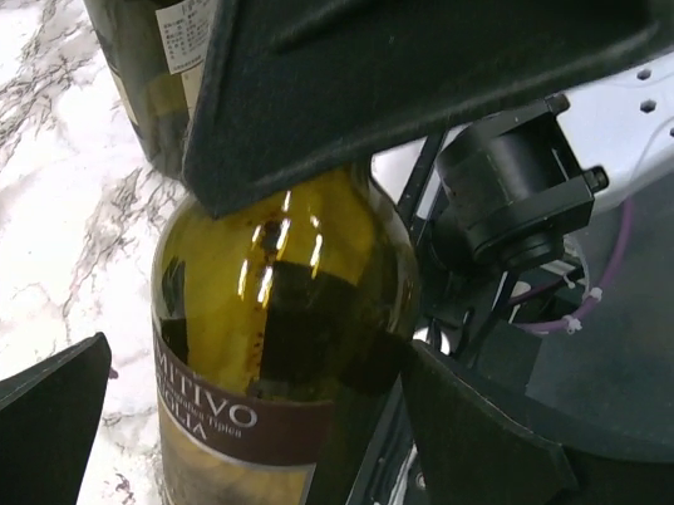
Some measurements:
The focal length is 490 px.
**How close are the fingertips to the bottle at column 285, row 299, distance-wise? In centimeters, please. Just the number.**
4.4

